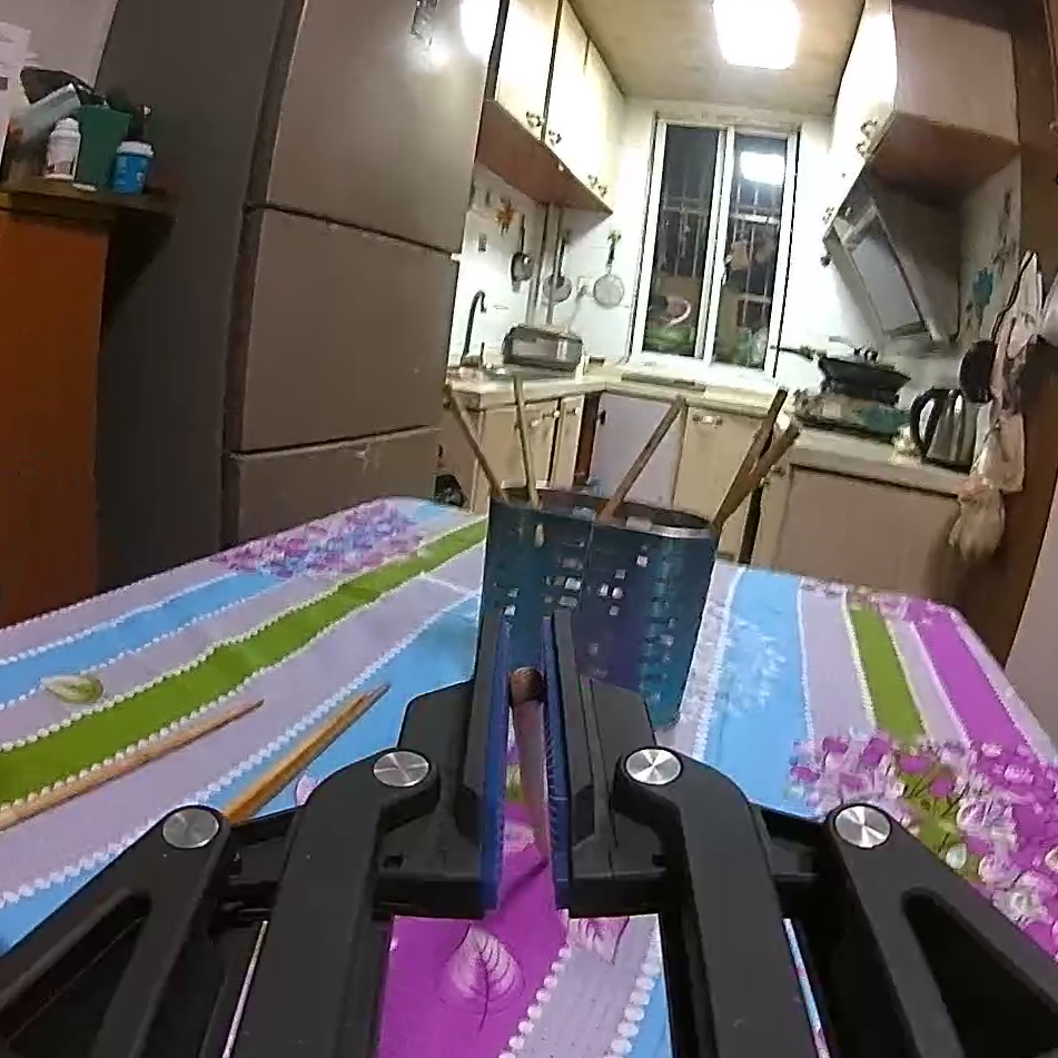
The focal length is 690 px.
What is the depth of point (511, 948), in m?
0.230
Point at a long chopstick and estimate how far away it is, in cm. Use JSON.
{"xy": [118, 767], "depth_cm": 29.6}
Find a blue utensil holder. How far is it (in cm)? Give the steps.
Pixel: (631, 576)
Edge pixels: (484, 577), (699, 626)
Apparent size = sqrt((699 - 484)**2 + (626 - 577)**2) = 221 px
True size ~ 14.2 cm
Distance = focal length * true size / apparent size = 690 * 14.2 / 221 = 44.3 cm
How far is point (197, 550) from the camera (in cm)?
97.2
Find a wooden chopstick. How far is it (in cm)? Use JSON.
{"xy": [273, 782], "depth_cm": 31.7}
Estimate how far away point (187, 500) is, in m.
0.968
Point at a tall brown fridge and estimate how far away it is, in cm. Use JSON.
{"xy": [303, 49], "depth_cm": 81.9}
